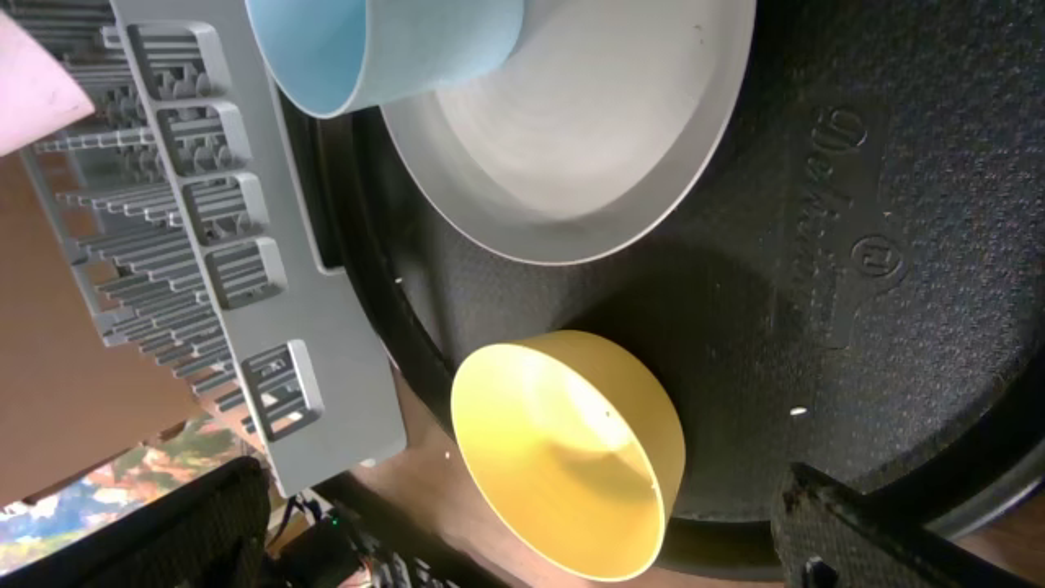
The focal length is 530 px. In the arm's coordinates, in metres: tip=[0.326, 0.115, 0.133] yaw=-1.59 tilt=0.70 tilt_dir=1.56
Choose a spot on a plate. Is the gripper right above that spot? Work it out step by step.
Plate: at (557, 152)
Spot straight below the gripper: (767, 264)
Gap right in the picture: about -0.095 m
Gap up in the picture: about 0.028 m
Picture right, in the arm's axes = (cos(yaw), sin(yaw)) = (cos(-1.59), sin(-1.59)) = (-0.019, -1.000)
Picture up, in the arm's axes = (-sin(yaw), cos(yaw)) = (1.000, -0.019)
Move = gap right * picture right + gap up * picture up = -0.095 * (-0.019, -1.000) + 0.028 * (1.000, -0.019) = (0.030, 0.094) m
Target = tip + move = (0.326, 0.115) + (0.030, 0.094) = (0.356, 0.209) m
Distance to move = sqrt(0.030^2 + 0.094^2) = 0.099 m
Lined up (within 0.02 m)? 0.099 >= 0.02, so no
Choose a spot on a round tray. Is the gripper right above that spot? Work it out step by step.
Round tray: at (822, 302)
Spot straight below the gripper: (767, 264)
Gap right in the picture: about 0.020 m
Gap up in the picture: about -0.010 m
Picture right, in the arm's axes = (cos(yaw), sin(yaw)) = (cos(-1.59), sin(-1.59)) = (-0.019, -1.000)
Picture up, in the arm's axes = (-sin(yaw), cos(yaw)) = (1.000, -0.019)
Move = gap right * picture right + gap up * picture up = 0.020 * (-0.019, -1.000) + (-0.010) * (1.000, -0.019) = (-0.010, -0.020) m
Target = tip + move = (0.326, 0.115) + (-0.010, -0.020) = (0.316, 0.095) m
Distance to move = sqrt((-0.010)^2 + (-0.020)^2) = 0.022 m
Lined up (within 0.02 m)? 0.022 >= 0.02, so no
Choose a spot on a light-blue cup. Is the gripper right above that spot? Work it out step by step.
Light-blue cup: at (379, 59)
Spot straight below the gripper: (767, 264)
Gap right in the picture: about -0.104 m
Gap up in the picture: about 0.068 m
Picture right, in the arm's axes = (cos(yaw), sin(yaw)) = (cos(-1.59), sin(-1.59)) = (-0.019, -1.000)
Picture up, in the arm's axes = (-sin(yaw), cos(yaw)) = (1.000, -0.019)
Move = gap right * picture right + gap up * picture up = -0.104 * (-0.019, -1.000) + 0.068 * (1.000, -0.019) = (0.070, 0.103) m
Target = tip + move = (0.326, 0.115) + (0.070, 0.103) = (0.396, 0.218) m
Distance to move = sqrt(0.070^2 + 0.103^2) = 0.125 m
Lined up (within 0.02 m)? 0.125 >= 0.02, so no
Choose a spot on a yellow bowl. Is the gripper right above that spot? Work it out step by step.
Yellow bowl: at (567, 430)
Spot straight below the gripper: (767, 264)
Gap right in the picture: about -0.082 m
Gap up in the picture: about -0.118 m
Picture right, in the arm's axes = (cos(yaw), sin(yaw)) = (cos(-1.59), sin(-1.59)) = (-0.019, -1.000)
Picture up, in the arm's axes = (-sin(yaw), cos(yaw)) = (1.000, -0.019)
Move = gap right * picture right + gap up * picture up = -0.082 * (-0.019, -1.000) + (-0.118) * (1.000, -0.019) = (-0.116, 0.084) m
Target = tip + move = (0.326, 0.115) + (-0.116, 0.084) = (0.210, 0.199) m
Distance to move = sqrt((-0.116)^2 + 0.084^2) = 0.143 m
Lined up (within 0.02 m)? 0.143 >= 0.02, so no
